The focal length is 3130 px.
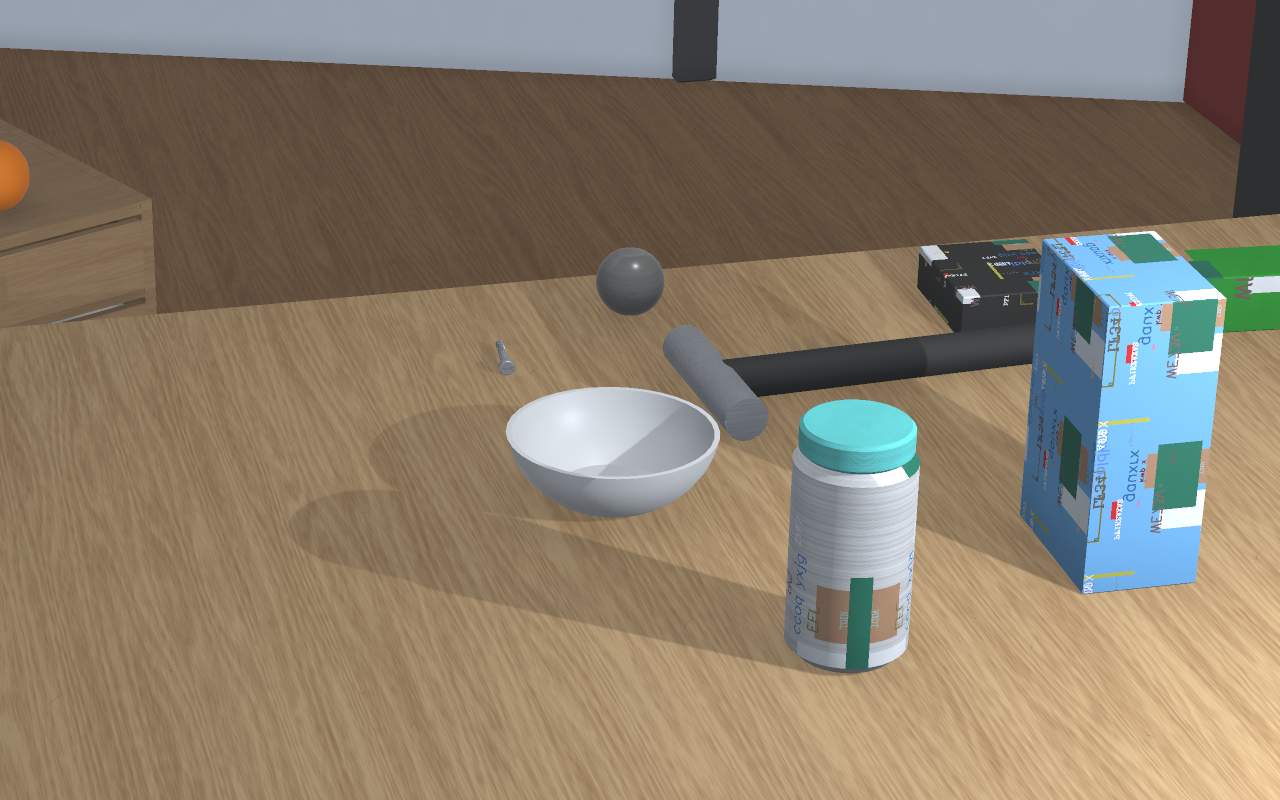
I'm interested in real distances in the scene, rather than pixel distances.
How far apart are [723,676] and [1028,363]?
0.43 m

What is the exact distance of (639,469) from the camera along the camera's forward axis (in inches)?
68.96

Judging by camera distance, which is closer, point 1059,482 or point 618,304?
point 1059,482

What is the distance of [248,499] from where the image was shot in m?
1.72

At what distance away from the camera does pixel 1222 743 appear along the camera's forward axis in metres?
1.50

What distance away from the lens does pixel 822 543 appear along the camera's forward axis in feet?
5.00

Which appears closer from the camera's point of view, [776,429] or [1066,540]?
[1066,540]

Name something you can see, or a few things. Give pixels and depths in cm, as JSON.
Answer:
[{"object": "hammer", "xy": [831, 367], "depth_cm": 184.9}, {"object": "jar", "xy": [851, 536], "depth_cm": 151.9}]

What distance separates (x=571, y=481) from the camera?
1.67 m

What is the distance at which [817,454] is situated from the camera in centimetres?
151.3

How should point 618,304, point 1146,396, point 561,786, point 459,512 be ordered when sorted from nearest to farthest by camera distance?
point 561,786
point 1146,396
point 459,512
point 618,304

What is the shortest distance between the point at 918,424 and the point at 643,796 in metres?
0.44

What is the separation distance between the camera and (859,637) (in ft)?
5.06

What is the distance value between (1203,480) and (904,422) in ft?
0.63

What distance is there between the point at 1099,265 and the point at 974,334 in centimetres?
26.8

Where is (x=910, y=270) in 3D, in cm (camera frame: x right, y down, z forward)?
(17.6, -8.4, 203.7)

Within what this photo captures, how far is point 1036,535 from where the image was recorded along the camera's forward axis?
1.70m

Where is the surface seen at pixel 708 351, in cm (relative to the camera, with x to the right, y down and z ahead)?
(4.0, -2.9, 184.7)
